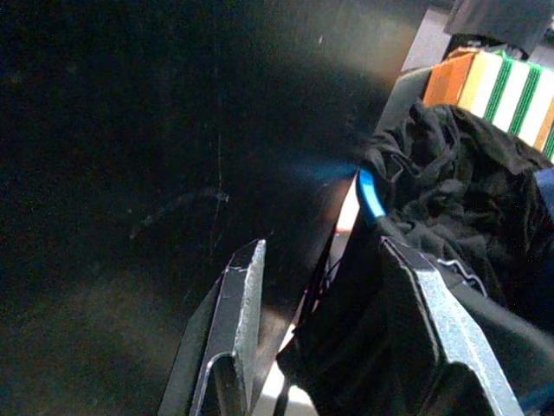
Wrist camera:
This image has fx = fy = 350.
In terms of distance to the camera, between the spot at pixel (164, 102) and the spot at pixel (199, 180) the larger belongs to the spot at pixel (199, 180).
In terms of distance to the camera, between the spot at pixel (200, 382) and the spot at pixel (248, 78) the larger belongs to the spot at pixel (248, 78).
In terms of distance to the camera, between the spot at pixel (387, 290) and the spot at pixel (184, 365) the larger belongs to the spot at pixel (387, 290).
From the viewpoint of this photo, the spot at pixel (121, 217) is 0.08 m away.
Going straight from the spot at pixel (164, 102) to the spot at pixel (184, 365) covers 0.05 m.
